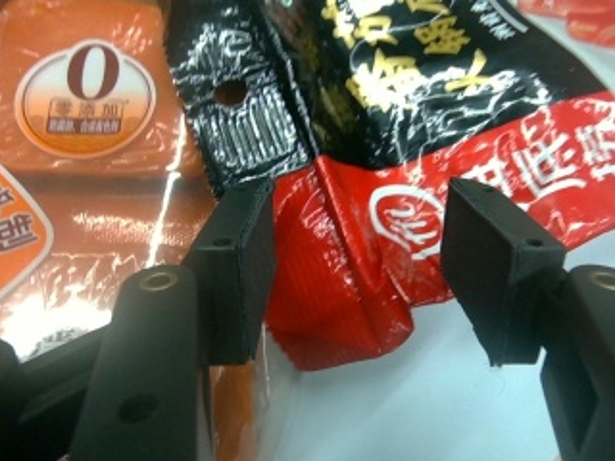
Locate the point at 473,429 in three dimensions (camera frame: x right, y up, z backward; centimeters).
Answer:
(5.0, -6.0, -12.1)

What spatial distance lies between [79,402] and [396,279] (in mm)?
76

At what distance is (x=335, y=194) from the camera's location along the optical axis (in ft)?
0.361

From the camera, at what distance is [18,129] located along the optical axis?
0.111m

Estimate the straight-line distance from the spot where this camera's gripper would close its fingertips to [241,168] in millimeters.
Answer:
32

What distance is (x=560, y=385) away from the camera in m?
0.068

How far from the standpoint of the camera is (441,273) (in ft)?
0.379

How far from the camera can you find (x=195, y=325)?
6.3cm

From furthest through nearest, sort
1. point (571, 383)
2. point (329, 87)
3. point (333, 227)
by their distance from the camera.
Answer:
point (329, 87), point (333, 227), point (571, 383)

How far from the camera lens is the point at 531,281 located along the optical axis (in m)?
0.074

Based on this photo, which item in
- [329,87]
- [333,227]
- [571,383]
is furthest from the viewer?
[329,87]

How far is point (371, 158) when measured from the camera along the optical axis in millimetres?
127

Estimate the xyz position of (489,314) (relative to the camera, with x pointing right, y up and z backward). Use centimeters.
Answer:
(3.7, -1.7, -8.1)

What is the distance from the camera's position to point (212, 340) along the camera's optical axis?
0.076 meters

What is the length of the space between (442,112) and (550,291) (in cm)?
7.6

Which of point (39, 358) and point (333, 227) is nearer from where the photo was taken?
point (39, 358)

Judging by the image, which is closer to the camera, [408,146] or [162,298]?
[162,298]

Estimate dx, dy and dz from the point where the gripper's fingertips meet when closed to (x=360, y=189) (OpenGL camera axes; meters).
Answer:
(0.004, 0.007, -0.012)

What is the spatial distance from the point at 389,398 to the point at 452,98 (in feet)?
0.313

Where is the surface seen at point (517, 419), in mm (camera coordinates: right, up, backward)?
(65, -58, -124)

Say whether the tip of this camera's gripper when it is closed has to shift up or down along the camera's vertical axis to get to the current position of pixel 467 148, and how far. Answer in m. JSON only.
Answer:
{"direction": "up", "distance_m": 0.021}

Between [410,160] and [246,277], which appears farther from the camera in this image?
[410,160]

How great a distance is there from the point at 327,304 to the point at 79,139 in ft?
0.256

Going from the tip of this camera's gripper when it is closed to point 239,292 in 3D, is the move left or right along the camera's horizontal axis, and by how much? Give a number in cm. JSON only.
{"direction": "left", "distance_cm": 2.4}

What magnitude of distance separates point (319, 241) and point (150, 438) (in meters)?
0.069

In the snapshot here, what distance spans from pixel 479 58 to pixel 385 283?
0.085 metres

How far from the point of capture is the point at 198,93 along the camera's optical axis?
117 millimetres
